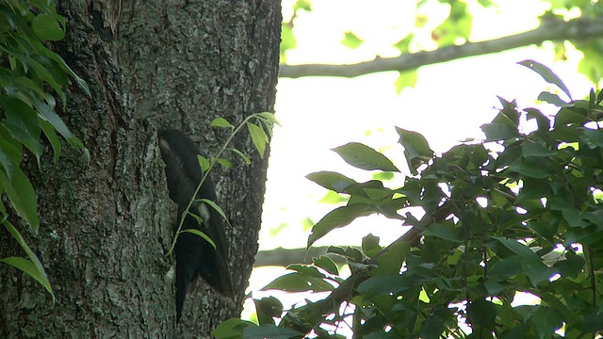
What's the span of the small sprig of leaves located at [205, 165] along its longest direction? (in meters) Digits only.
0.30
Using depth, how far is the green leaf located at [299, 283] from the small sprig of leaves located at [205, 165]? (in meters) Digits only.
0.30
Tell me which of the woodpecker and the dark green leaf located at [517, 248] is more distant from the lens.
woodpecker
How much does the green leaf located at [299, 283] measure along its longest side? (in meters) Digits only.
0.11
